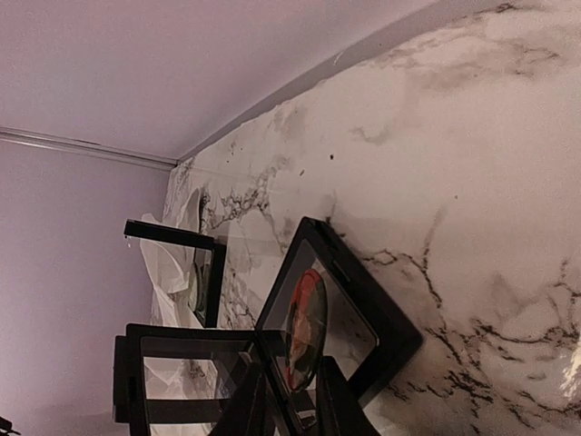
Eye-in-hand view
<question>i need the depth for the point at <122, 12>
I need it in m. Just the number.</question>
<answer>0.142</answer>
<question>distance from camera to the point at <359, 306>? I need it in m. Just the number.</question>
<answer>0.092</answer>
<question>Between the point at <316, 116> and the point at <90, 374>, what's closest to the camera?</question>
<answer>point at <316, 116></answer>
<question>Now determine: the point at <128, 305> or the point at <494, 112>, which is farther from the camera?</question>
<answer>point at <128, 305></answer>
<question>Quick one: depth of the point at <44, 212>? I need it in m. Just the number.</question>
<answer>0.633</answer>
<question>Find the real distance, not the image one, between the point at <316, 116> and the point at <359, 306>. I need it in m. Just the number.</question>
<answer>0.100</answer>
